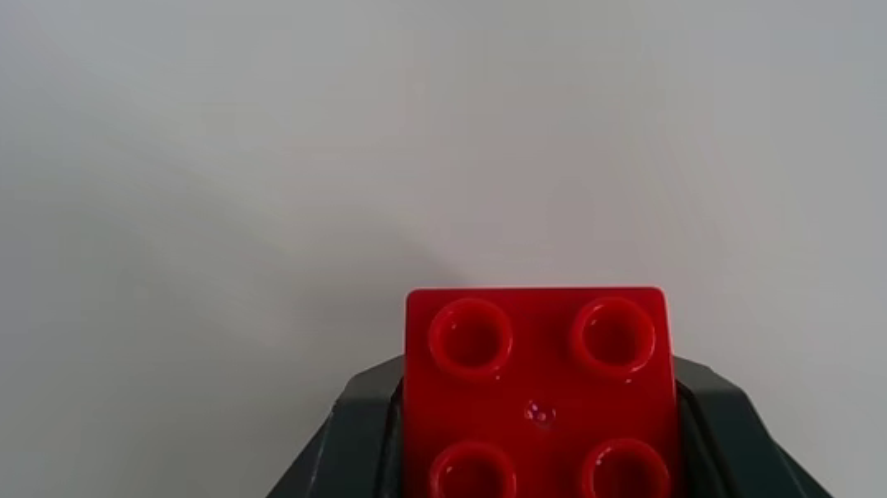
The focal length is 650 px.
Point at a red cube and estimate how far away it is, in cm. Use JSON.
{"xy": [541, 409], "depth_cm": 7.6}
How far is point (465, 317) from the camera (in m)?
0.078
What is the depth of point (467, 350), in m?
0.078
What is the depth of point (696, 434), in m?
0.072
